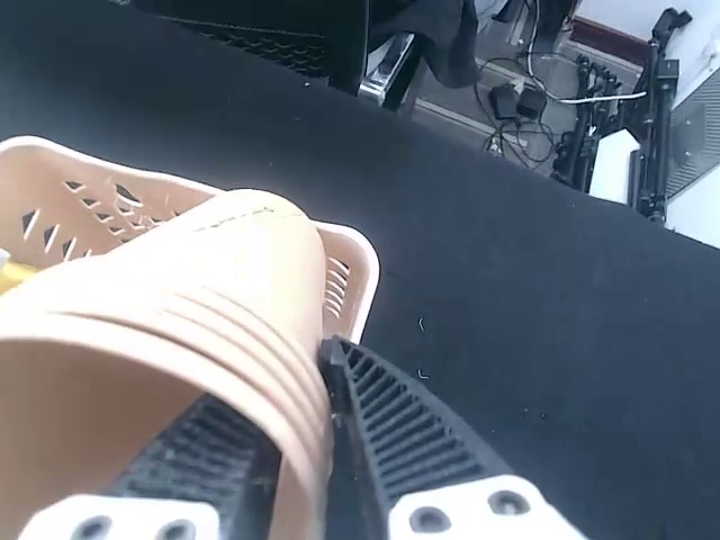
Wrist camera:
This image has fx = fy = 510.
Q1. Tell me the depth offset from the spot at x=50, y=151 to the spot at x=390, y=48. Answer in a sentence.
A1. Depth-wise, the spot at x=390, y=48 exceeds the spot at x=50, y=151 by 33.5 cm.

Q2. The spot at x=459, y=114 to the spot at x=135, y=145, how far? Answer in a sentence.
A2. Between the spot at x=459, y=114 and the spot at x=135, y=145, the distance is 85.5 cm.

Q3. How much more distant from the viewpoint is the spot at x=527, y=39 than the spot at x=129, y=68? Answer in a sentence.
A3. The extra depth of the spot at x=527, y=39 over the spot at x=129, y=68 is 78.6 cm.

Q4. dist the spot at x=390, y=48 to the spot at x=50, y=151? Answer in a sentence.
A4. The spot at x=390, y=48 and the spot at x=50, y=151 are 41.3 cm apart.

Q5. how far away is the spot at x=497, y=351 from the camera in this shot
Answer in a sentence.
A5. The picture puts the spot at x=497, y=351 at a depth of 34.2 cm.

